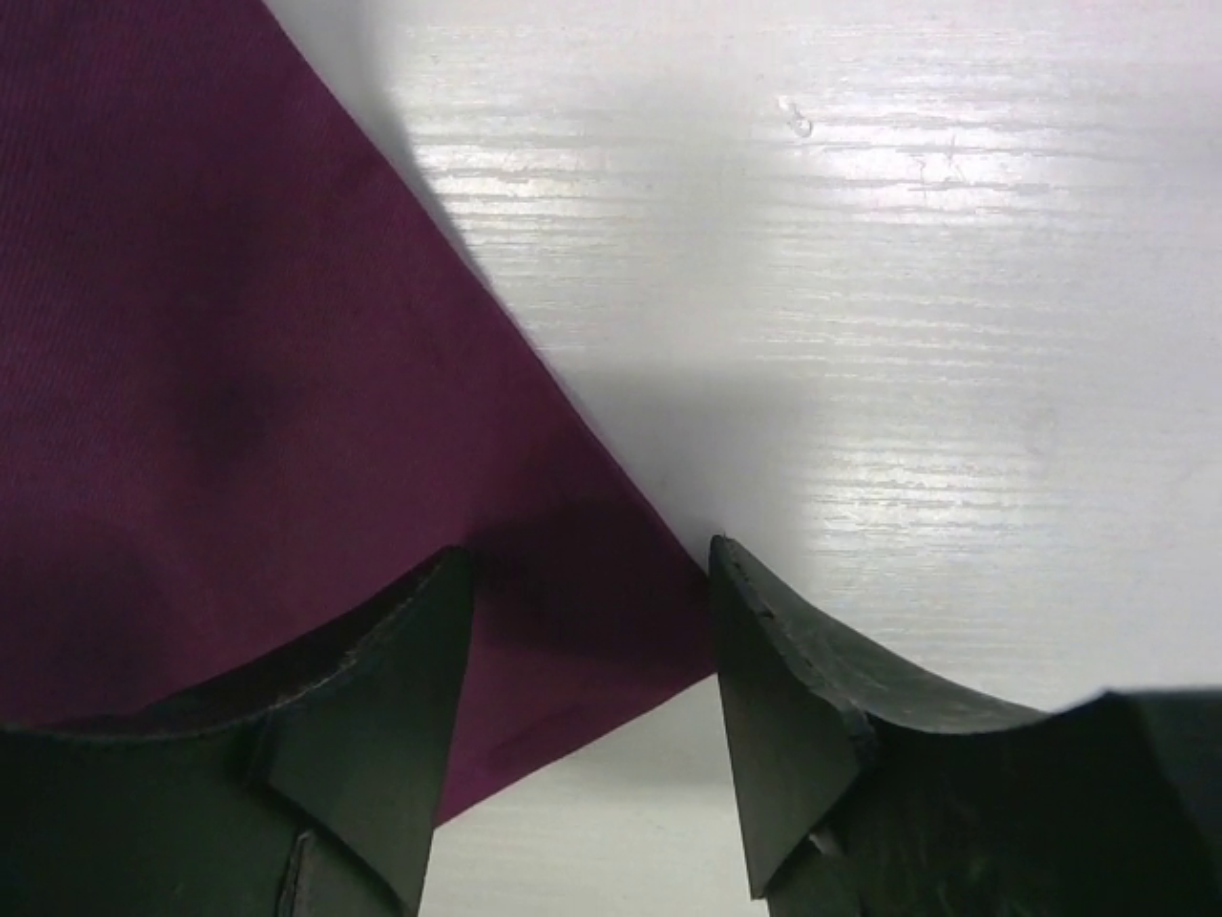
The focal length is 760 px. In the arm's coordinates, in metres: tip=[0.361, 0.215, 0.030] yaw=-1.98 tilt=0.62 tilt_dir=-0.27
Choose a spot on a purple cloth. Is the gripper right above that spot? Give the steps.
Purple cloth: pixel (270, 400)
Going straight down, the gripper lands at: (588, 560)
Offset right in the image ≈ -0.059 m
Offset up in the image ≈ 0.033 m
Image right, in the arm's axes = (cos(yaw), sin(yaw)) = (cos(-1.98), sin(-1.98)) = (-0.398, -0.917)
Image up, in the arm's axes = (-sin(yaw), cos(yaw)) = (0.917, -0.398)
Move = offset right × image right + offset up × image up = -0.059 × (-0.398, -0.917) + 0.033 × (0.917, -0.398) = (0.054, 0.041) m
New position = tip + move = (0.361, 0.215) + (0.054, 0.041) = (0.415, 0.256) m
Distance to move = √(0.054² + 0.041²) = 0.068 m
Lined up (within 0.02 m)? 0.068 ≥ 0.02, so no
